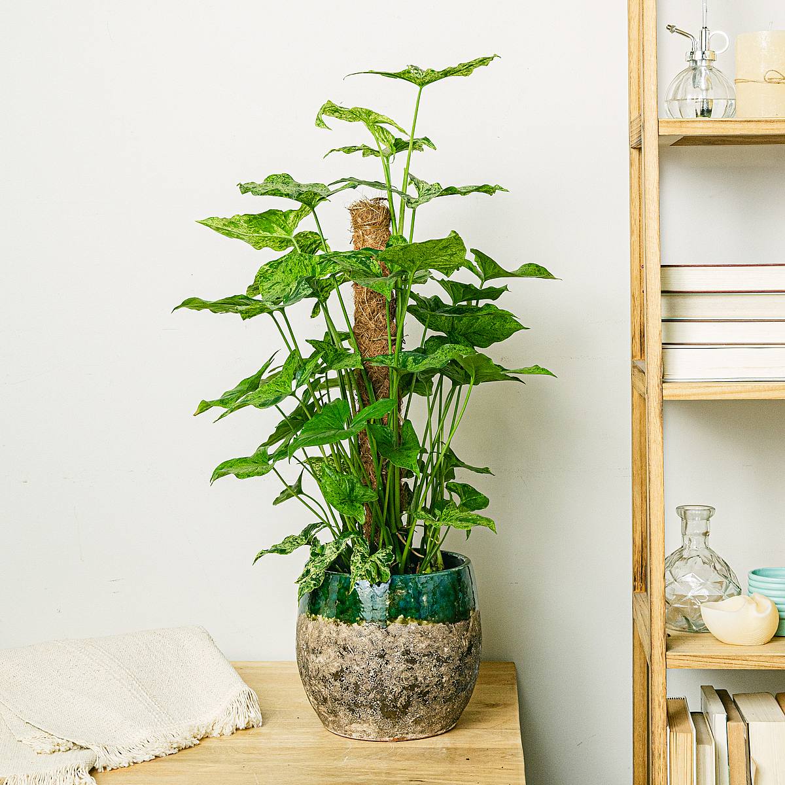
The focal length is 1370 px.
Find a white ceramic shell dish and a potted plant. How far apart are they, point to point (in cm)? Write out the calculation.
White ceramic shell dish: pixel (742, 619), depth ~ 194.0 cm
Potted plant: pixel (375, 428), depth ~ 189.3 cm
Gap across the image ~ 58.8 cm
Depth gap = 194.0 - 189.3 = 4.7 cm
Distance = sqrt(gap across the image**2 + depth gap**2) = sqrt(58.8**2 + 4.7**2) = 59.0 cm
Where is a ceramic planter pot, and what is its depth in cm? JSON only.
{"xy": [391, 651], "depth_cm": 190.8}
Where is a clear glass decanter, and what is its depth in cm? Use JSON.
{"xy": [695, 573], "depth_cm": 208.4}
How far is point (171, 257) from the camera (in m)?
2.372
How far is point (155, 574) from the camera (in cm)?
241.0
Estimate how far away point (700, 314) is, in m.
1.979
